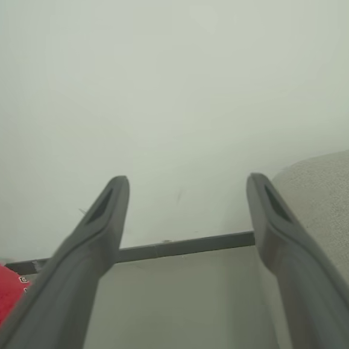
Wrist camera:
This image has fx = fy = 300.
Which object lies further away from the lens, the surface at (184, 249) or the surface at (179, 2)?
A. the surface at (179, 2)
B. the surface at (184, 249)
B
How far is the surface at (244, 154) from where the picture was taken?
A. 0.36 meters
B. 0.73 meters
B
Does the gap between the lens and the surface at (141, 176) exceed 0.4 meters?
A. No
B. Yes
B
Of the surface at (163, 236) and the surface at (179, 304), which has the smaller depth?
A. the surface at (163, 236)
B. the surface at (179, 304)
B
